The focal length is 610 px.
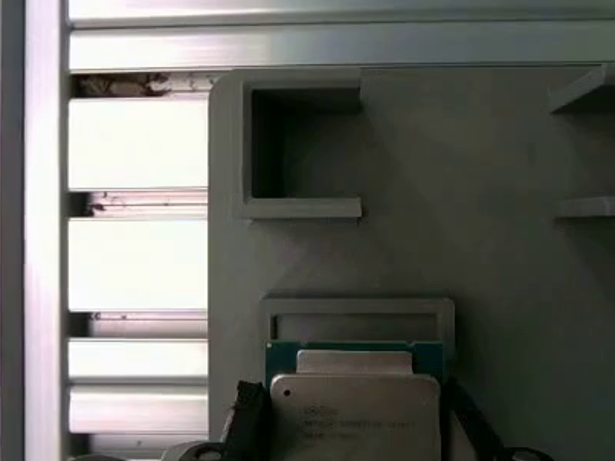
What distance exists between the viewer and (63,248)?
20.3 centimetres

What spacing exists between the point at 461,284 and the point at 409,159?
4.2 centimetres

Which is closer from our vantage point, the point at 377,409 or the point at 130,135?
the point at 377,409

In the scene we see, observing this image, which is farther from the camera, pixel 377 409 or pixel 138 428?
pixel 138 428

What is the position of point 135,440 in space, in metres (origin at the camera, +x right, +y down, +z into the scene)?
(-0.057, 0.070, 0.205)

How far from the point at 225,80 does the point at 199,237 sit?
0.169 ft

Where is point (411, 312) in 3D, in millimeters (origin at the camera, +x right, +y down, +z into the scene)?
(31, 24, 179)

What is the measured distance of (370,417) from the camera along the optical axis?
5.92 inches

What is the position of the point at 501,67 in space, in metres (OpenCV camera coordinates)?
(0.061, -0.051, 0.186)

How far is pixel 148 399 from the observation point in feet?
0.665

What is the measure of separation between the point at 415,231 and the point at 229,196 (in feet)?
0.194

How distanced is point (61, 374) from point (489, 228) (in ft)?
0.483

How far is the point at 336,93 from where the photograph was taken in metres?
0.163

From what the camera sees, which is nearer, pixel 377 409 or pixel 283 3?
pixel 377 409

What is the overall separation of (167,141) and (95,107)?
27 millimetres

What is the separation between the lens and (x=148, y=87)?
0.674 feet

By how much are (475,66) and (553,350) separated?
93mm

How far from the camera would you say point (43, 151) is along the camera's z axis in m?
0.202

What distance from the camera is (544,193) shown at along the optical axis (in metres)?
0.185

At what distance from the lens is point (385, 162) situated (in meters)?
0.188

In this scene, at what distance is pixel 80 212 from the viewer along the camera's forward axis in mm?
205
